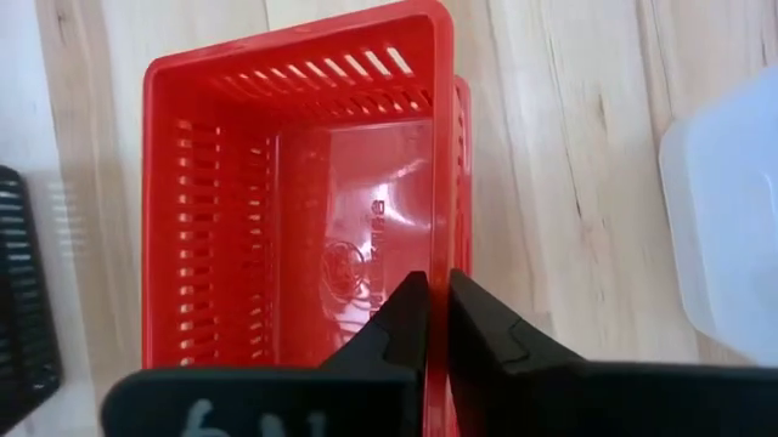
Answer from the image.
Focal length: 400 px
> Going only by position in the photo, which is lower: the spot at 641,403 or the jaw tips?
The spot at 641,403.
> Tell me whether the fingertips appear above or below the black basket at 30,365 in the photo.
Above.
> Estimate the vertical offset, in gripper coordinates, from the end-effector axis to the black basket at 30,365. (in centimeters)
8.7 cm down.
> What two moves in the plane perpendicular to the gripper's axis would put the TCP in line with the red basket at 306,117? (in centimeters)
4.6 cm to the left and 3.8 cm up.
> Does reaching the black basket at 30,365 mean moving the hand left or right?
Left.
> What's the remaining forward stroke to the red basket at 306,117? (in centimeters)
7.5 cm.
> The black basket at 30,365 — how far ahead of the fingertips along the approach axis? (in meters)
0.068 m.
